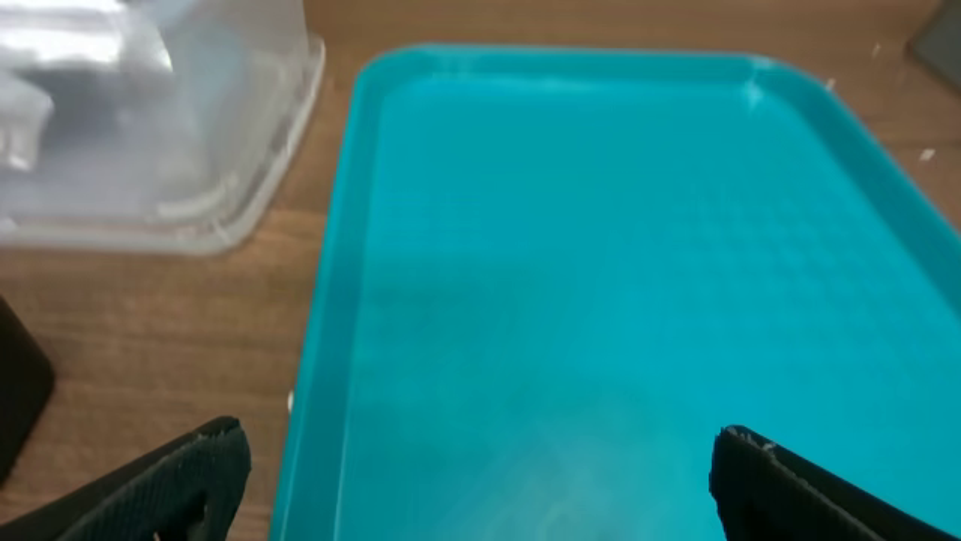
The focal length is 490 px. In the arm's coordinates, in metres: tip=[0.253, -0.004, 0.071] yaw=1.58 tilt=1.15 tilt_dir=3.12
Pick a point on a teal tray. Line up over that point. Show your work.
Teal tray: pixel (641, 256)
Where the gripper would land: (463, 531)
Error right in the picture: about 0.081 m
Error up in the picture: about 0.119 m
Picture right, in the arm's axes = (cos(yaw), sin(yaw)) = (cos(1.58), sin(1.58)) = (-0.009, 1.000)
Picture up, in the arm's axes = (-sin(yaw), cos(yaw)) = (-1.000, -0.009)
Move = error right * picture right + error up * picture up = 0.081 * (-0.009, 1.000) + 0.119 * (-1.000, -0.009) = (-0.120, 0.080) m
New position = tip + move = (0.253, -0.004) + (-0.120, 0.080) = (0.133, 0.076) m
Distance to move = sqrt((-0.120)^2 + 0.080^2) = 0.144 m
Lined up before the move (within 0.02 m)? 0.144 >= 0.02, so no
